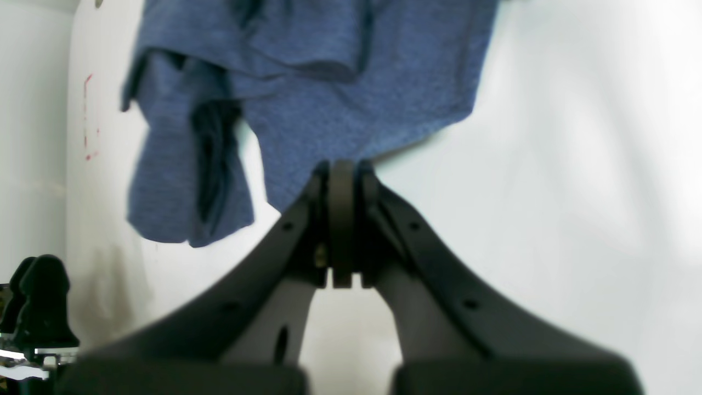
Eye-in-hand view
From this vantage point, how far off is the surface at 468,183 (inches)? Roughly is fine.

It's roughly 6 inches from the lens.

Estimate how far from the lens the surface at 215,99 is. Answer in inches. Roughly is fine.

Looks like 8 inches.

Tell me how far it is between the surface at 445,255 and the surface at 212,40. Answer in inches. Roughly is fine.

My estimate is 8 inches.

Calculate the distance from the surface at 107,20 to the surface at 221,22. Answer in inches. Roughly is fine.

I'd say 18 inches.

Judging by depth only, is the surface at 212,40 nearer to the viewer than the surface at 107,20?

Yes.

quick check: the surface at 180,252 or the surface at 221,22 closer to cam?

The surface at 221,22, by the look of it.

